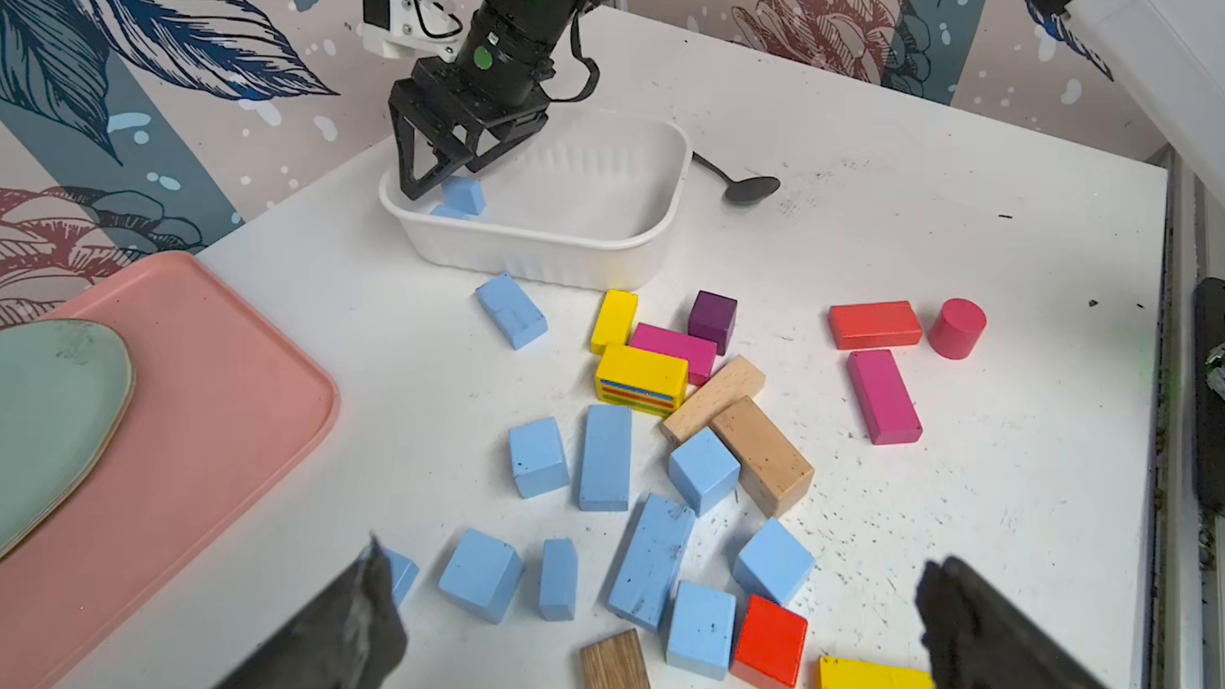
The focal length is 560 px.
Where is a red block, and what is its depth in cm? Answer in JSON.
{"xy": [770, 644], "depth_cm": 26.9}
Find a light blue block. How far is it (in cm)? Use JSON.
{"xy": [648, 571], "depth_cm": 30.4}
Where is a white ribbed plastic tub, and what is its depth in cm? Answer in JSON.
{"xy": [582, 195], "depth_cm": 53.9}
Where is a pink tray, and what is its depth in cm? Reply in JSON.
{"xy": [236, 404], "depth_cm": 39.3}
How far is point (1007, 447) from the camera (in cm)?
36.2
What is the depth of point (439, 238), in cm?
44.7
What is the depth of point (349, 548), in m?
0.331
